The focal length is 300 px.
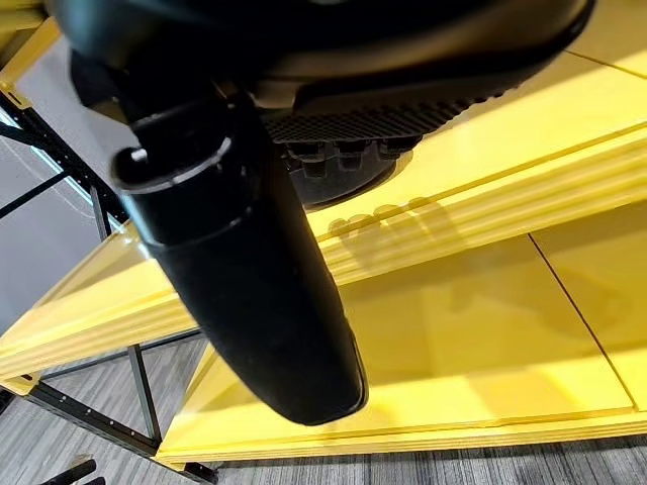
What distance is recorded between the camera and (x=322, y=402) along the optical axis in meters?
0.077

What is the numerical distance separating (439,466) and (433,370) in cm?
16.6

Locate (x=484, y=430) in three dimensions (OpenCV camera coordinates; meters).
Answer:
(0.213, 0.237, 0.398)

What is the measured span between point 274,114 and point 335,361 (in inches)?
2.33

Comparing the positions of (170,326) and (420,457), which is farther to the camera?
(420,457)

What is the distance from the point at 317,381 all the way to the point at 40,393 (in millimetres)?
734

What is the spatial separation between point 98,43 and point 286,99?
0.031m

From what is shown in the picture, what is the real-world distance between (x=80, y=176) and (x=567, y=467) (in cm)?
113.4

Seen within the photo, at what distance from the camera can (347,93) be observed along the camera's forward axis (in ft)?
0.197

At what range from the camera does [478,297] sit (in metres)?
0.499

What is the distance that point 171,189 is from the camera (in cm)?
5.3

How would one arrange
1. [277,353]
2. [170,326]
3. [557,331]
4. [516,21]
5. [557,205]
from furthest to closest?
[557,331], [170,326], [557,205], [277,353], [516,21]

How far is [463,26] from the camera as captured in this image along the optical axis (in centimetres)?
4.6

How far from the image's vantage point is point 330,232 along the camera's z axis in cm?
19.0

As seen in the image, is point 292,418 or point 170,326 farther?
point 170,326

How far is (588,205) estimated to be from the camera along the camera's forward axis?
0.146 m

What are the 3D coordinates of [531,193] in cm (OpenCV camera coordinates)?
(10.1, -2.8, 14.7)

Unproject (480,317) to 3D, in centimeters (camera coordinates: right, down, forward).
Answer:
(24.8, 10.5, 47.7)

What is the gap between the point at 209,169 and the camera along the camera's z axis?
54 millimetres

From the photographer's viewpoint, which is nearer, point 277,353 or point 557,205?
point 277,353

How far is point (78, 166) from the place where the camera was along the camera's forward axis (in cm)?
75.5

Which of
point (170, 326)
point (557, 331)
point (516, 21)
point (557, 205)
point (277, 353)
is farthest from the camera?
point (557, 331)

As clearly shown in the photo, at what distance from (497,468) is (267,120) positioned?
60.1cm
